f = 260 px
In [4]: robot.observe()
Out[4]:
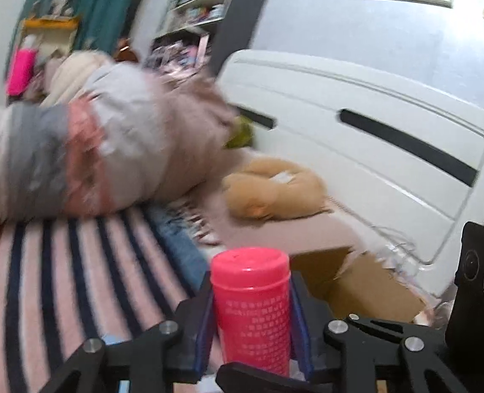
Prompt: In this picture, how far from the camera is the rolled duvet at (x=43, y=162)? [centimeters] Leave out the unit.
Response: 41.7

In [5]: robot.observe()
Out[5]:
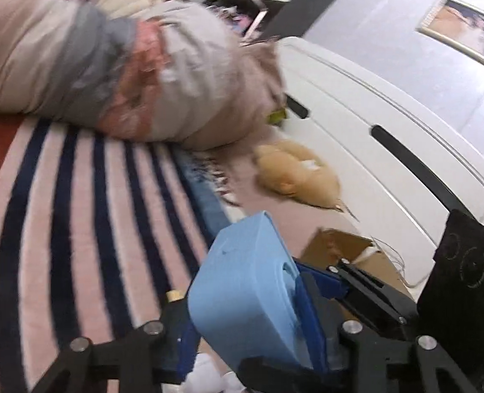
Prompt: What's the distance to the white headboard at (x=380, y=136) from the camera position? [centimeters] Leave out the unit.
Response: 84.3

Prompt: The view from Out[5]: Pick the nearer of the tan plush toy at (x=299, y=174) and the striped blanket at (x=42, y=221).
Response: striped blanket

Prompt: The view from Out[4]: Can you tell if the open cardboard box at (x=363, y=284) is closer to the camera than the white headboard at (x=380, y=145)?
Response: Yep

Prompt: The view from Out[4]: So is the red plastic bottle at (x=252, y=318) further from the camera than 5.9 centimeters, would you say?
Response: Yep

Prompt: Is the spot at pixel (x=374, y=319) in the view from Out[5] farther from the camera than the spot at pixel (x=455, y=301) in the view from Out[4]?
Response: Yep

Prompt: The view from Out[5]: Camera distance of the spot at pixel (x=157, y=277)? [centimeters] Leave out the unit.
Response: 32.6

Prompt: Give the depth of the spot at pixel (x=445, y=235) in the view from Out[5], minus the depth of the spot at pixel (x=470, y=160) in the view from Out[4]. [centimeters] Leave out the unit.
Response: -37.5

